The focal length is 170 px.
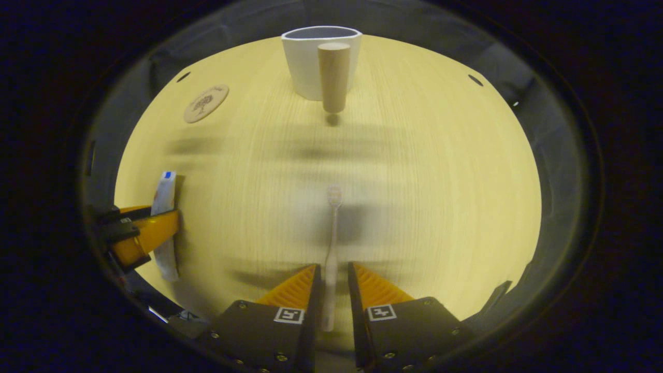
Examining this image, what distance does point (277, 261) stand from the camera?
0.141 metres

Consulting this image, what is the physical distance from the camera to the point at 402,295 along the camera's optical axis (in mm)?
81

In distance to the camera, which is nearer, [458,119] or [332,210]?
[332,210]

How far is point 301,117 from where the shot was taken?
16.9 centimetres

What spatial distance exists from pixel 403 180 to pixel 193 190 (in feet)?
0.791

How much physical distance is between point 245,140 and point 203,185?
0.078 meters

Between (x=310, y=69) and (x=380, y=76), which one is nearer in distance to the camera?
(x=310, y=69)

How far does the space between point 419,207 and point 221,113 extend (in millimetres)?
284

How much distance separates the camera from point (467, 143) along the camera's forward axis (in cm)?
16.9

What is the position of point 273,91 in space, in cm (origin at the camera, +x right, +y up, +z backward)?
(-7.9, 15.2, -17.7)

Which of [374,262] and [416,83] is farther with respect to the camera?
[416,83]

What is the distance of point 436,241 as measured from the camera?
0.479 feet

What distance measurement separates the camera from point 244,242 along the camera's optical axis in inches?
5.65

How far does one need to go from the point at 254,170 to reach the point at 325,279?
142 mm

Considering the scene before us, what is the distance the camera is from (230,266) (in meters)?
0.138

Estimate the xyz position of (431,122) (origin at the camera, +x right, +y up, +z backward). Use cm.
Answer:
(12.9, 10.3, -17.2)

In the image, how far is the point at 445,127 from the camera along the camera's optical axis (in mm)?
172

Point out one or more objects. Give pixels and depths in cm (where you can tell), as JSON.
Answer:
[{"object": "toothbrush", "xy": [331, 243], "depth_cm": 14.6}, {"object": "cup", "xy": [320, 62]}]
